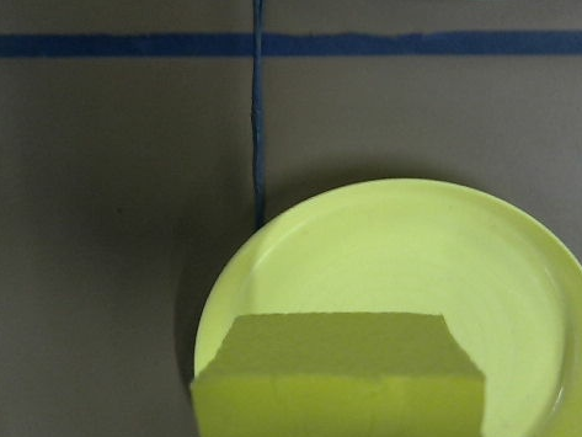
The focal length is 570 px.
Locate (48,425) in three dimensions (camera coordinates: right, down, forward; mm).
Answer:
(-126, 108, 297)

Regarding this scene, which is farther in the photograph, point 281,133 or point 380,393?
point 281,133

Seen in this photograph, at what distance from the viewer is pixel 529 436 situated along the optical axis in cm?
26.9

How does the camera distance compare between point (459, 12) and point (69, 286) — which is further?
point (69, 286)

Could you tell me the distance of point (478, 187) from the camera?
0.250 m

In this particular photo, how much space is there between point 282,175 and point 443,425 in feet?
0.520

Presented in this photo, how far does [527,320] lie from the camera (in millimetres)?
258

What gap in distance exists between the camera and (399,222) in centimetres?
25.1

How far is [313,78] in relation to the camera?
0.243 meters

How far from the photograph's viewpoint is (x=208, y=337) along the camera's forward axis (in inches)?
10.07

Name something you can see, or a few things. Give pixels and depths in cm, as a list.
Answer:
- yellow block (338, 406): 11.2 cm
- yellow plate (512, 289): 25.5 cm

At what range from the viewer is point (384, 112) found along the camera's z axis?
0.244m

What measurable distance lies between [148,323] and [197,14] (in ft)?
0.478

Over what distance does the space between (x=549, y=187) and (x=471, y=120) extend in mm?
46

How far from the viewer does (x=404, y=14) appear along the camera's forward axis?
0.234m

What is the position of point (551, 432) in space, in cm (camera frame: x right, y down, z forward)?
(12.2, 10.0, 26.5)

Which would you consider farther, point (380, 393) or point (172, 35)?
point (172, 35)

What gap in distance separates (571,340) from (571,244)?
1.72 inches
